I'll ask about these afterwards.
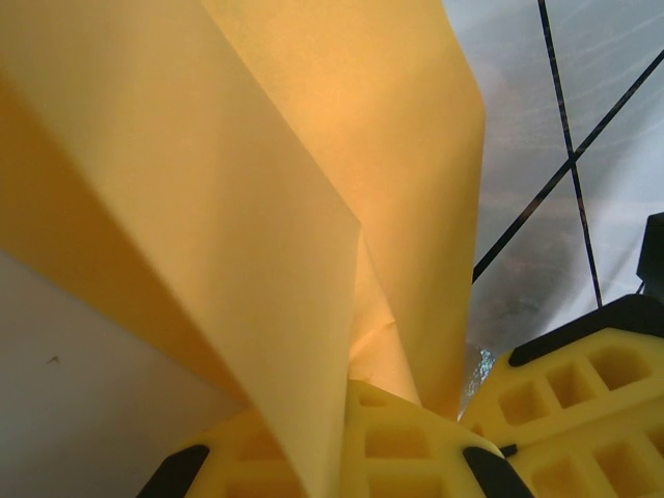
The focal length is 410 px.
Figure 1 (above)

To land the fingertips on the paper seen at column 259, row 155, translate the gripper 1 inch left, 2 inches up and 0 inches forward.
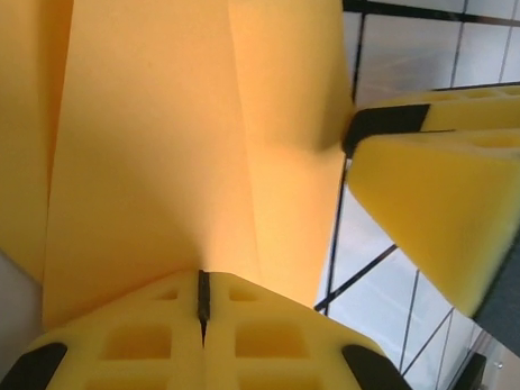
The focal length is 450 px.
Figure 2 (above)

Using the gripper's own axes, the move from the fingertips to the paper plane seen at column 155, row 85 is 0 inches left, 2 inches up and 0 inches forward.
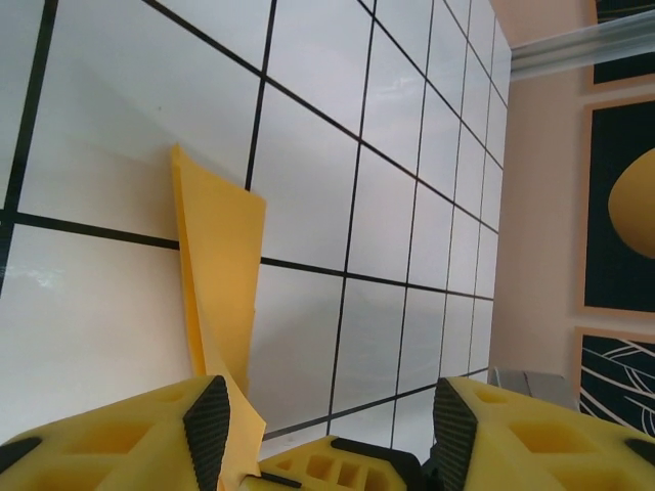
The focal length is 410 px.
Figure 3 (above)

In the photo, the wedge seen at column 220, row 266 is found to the left of the gripper.
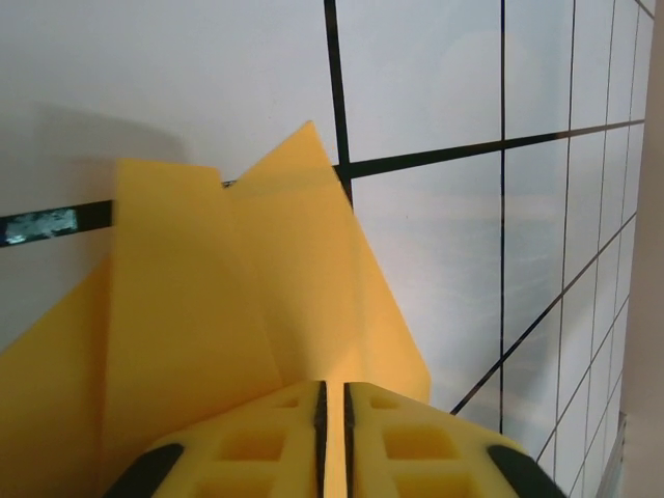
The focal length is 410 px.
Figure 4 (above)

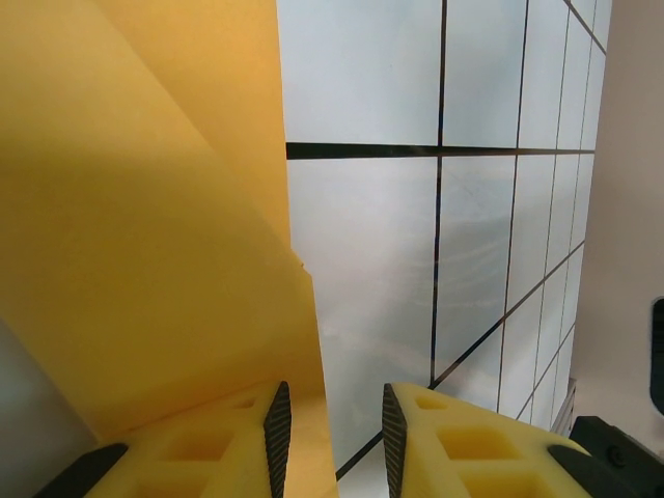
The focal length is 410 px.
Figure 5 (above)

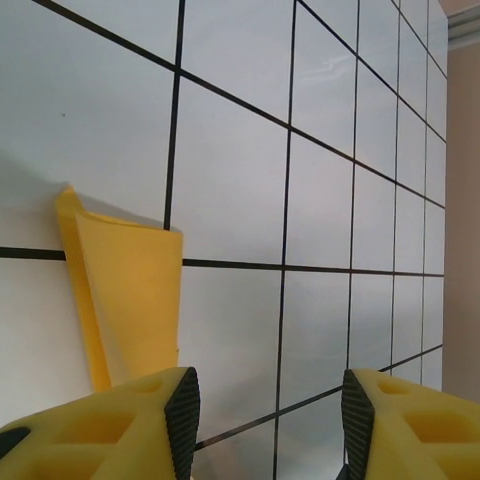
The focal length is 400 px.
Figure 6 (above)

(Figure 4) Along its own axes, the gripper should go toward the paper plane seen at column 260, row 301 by 1 inch left and 1 inch up.
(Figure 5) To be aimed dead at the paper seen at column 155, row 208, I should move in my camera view up.
